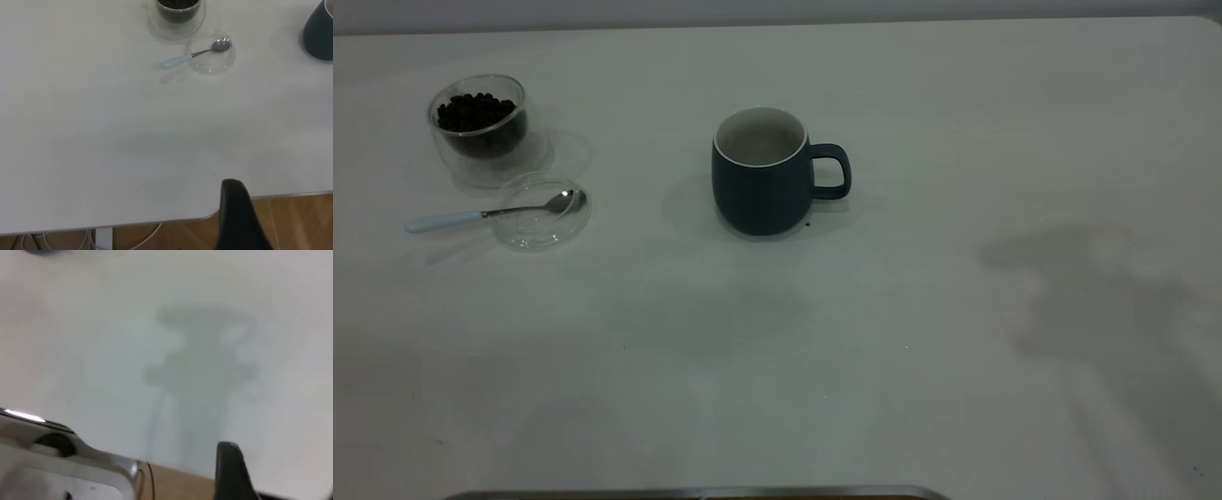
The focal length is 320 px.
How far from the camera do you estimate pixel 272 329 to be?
1.538 feet

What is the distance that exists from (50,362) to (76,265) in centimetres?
14.1

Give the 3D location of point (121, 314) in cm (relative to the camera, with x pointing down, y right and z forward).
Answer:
(-9.0, -6.0, 45.6)

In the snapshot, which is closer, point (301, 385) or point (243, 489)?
point (243, 489)

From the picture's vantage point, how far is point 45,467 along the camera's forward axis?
463mm

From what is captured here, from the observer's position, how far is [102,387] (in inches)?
18.55

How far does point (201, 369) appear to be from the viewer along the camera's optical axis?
474mm

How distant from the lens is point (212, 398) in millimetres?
483

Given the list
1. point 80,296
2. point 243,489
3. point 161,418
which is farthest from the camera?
point 161,418

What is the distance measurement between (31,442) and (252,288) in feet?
1.300

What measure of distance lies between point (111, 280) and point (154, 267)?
0.062 meters

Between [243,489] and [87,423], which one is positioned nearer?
[243,489]

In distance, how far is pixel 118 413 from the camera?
0.479 metres

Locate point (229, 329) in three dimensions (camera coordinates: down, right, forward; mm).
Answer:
(-71, 96, 466)

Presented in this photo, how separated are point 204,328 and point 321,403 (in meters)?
0.216

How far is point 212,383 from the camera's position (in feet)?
1.571

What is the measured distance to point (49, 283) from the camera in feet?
1.459

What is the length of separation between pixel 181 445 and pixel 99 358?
18.2 cm

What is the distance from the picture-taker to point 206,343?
0.468 m

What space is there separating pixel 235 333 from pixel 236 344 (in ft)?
0.056

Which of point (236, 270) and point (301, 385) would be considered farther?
point (301, 385)

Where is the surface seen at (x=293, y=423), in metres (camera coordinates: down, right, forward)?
(0.072, 0.201, 0.497)

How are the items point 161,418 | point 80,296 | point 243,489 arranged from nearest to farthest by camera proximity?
1. point 243,489
2. point 80,296
3. point 161,418
